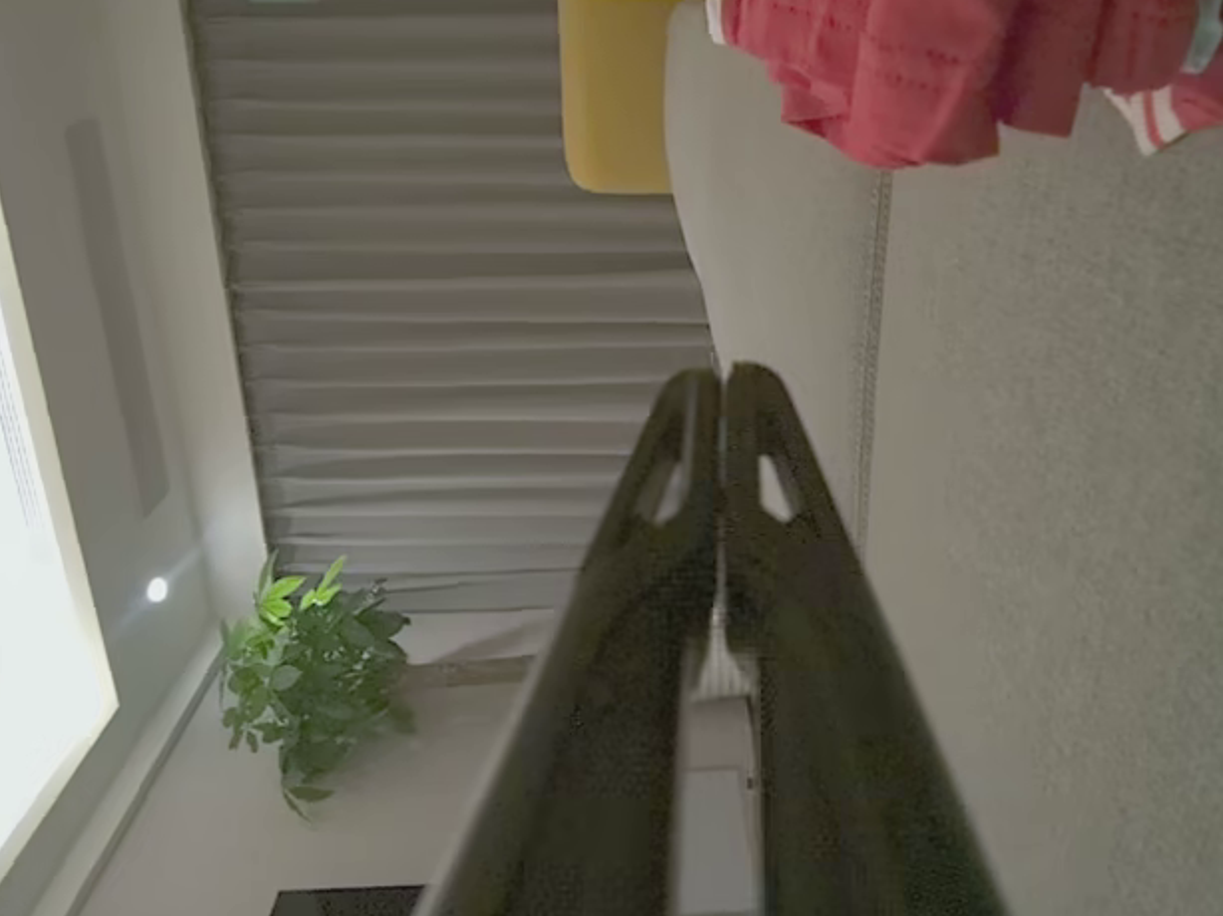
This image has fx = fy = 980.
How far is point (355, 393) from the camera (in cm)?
406.6
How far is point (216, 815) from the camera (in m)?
3.299
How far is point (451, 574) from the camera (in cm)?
434.5
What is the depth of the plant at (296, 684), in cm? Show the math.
True size ≈ 72.3 cm
Endpoints: (229, 745), (383, 609)
Apparent size = sqrt((383 - 229)^2 + (745 - 609)^2) = 205 px
Depth = focal length * true size / apparent size = 980 * 72.3 / 205 = 345.6 cm
